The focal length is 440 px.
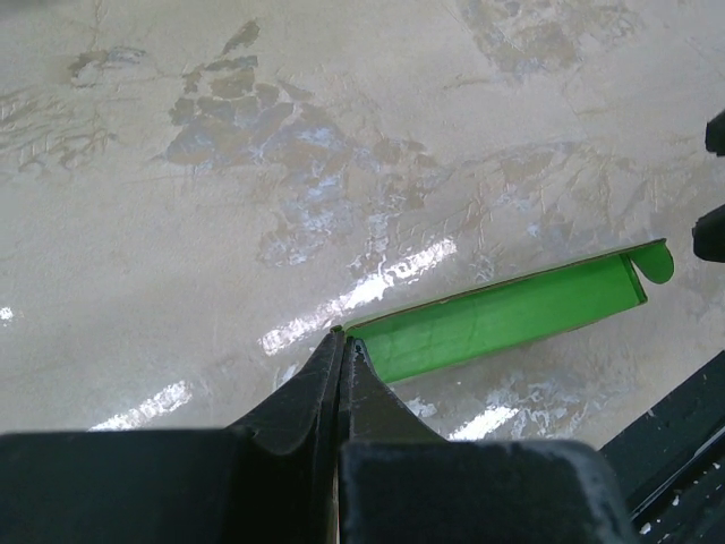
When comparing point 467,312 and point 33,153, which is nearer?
point 467,312

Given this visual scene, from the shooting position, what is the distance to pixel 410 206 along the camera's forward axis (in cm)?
26.9

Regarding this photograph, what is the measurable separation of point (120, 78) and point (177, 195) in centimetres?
8.8

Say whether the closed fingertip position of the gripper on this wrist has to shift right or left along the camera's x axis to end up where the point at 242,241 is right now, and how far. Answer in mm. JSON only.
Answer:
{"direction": "left", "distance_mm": 63}

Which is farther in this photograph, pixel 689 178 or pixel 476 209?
pixel 689 178

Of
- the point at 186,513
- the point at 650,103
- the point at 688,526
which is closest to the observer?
the point at 186,513

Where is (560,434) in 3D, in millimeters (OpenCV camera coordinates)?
(104, 87, 240)

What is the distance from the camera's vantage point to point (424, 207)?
0.884 ft

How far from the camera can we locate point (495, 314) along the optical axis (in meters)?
0.16

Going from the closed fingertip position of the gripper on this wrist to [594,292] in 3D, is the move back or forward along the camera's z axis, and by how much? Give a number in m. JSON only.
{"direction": "forward", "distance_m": 0.021}

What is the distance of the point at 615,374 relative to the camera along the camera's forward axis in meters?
0.26

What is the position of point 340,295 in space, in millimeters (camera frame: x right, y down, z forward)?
(-16, 11, 247)

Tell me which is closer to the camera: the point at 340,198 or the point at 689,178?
the point at 340,198

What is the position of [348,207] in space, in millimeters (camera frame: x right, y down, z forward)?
(-13, -40, 263)

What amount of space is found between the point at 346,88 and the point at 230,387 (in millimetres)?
198

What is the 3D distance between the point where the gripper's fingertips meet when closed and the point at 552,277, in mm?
85

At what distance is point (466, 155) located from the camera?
28.5 centimetres

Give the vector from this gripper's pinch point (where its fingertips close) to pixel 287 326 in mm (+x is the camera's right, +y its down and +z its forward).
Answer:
(-36, 3, 89)

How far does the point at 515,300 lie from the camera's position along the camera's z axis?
164mm

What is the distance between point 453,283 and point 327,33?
0.19 metres

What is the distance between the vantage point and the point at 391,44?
0.30 metres

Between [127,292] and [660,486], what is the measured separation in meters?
0.31

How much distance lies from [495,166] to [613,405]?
16.0cm

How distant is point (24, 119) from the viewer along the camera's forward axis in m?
0.25

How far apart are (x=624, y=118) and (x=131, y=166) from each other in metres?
0.33

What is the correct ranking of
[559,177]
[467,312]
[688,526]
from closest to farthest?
[467,312], [688,526], [559,177]

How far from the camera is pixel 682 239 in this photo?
28.9cm
